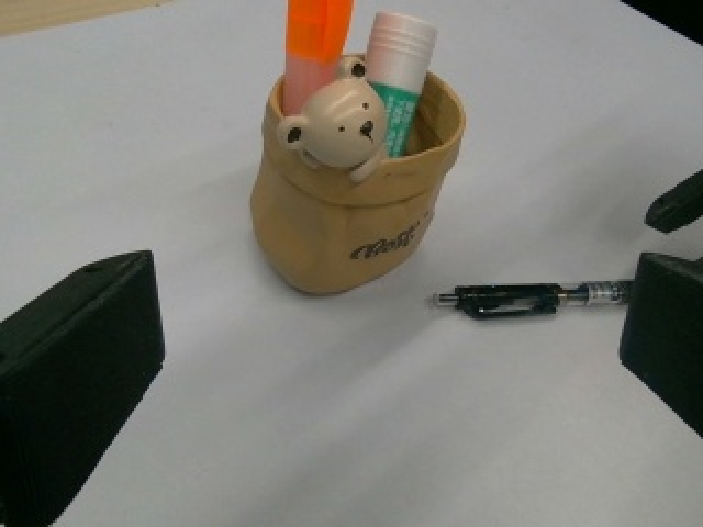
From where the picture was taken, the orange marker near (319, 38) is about 162mm away.
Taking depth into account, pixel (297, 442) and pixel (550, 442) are 102mm apart.
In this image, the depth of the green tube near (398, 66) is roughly 179mm.
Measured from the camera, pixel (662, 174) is 305mm away.
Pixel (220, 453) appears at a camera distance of 174mm.
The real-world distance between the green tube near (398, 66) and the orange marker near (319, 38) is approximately 33mm.
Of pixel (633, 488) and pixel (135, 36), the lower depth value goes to pixel (633, 488).
